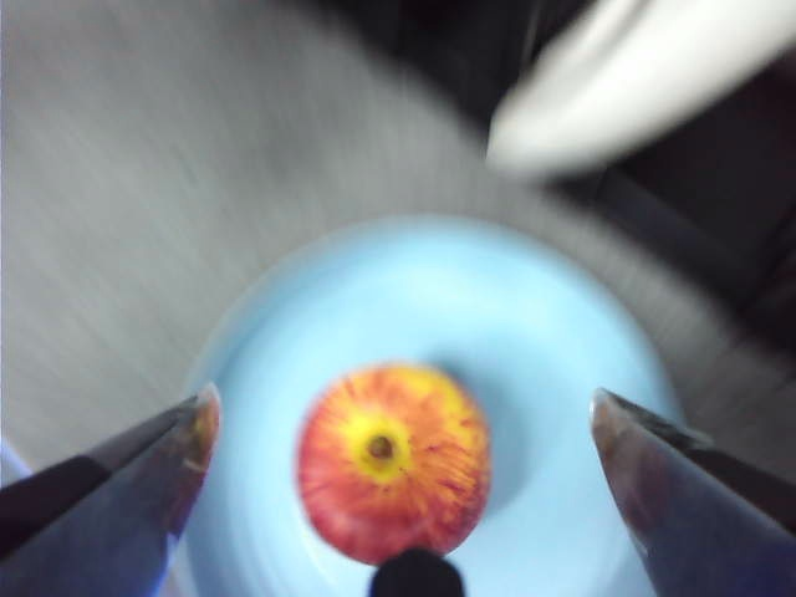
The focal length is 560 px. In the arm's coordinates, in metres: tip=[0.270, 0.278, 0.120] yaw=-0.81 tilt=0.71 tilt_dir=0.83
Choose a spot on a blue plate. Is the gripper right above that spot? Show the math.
Blue plate: pixel (522, 350)
Where the gripper would land: (414, 425)
Offset right in the picture ≈ 0.046 m
Offset up in the picture ≈ 0.041 m
Picture right, in the arm's axes = (cos(yaw), sin(yaw)) = (cos(-0.81), sin(-0.81)) = (0.689, -0.724)
Picture up, in the arm's axes = (-sin(yaw), cos(yaw)) = (0.724, 0.689)
Move = offset right × picture right + offset up × picture up = 0.046 × (0.689, -0.724) + 0.041 × (0.724, 0.689) = (0.061, -0.005) m
Target = tip + move = (0.270, 0.278) + (0.061, -0.005) = (0.331, 0.273) m
Distance to move = √(0.061² + (-0.005)²) = 0.061 m
Lined up (within 0.02 m)? 0.061 ≥ 0.02, so no
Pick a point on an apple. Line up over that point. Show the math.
Apple: pixel (392, 462)
Where the gripper would land: (414, 425)
Offset right in the picture ≈ -0.008 m
Offset up in the picture ≈ -0.011 m
Picture right, in the arm's axes = (cos(yaw), sin(yaw)) = (cos(-0.81), sin(-0.81)) = (0.689, -0.724)
Picture up, in the arm's axes = (-sin(yaw), cos(yaw)) = (0.724, 0.689)
Move = offset right × picture right + offset up × picture up = -0.008 × (0.689, -0.724) + (-0.011) × (0.724, 0.689) = (-0.013, -0.002) m
Target = tip + move = (0.270, 0.278) + (-0.013, -0.002) = (0.257, 0.276) m
Distance to move = √((-0.013)² + (-0.002)²) = 0.013 m
Lined up to begin with (within 0.02 m)? 0.013 < 0.02, so yes
